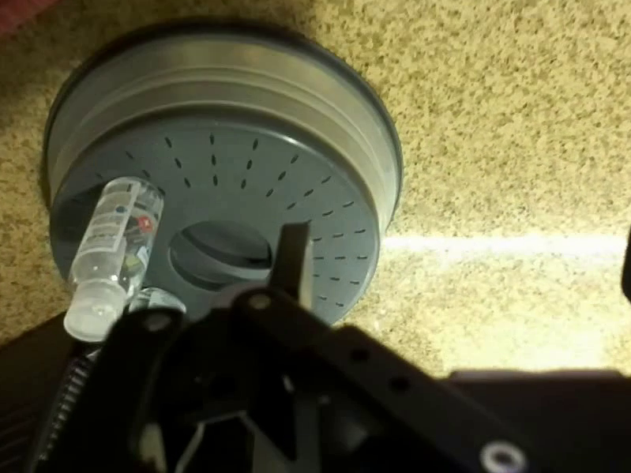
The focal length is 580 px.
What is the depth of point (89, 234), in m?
0.30
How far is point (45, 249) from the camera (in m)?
0.47
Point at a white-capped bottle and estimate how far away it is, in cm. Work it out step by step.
Position in the image: (115, 243)
Opposite edges: (77, 251), (146, 268)
Size in the image = sqrt((146 - 77)**2 + (268 - 251)**2) = 71 px
Actual size ~ 3.4 cm
Depth = focal length * actual size / size in the image = 580 * 3.4 / 71 = 27.8 cm
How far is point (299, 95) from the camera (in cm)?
35.9
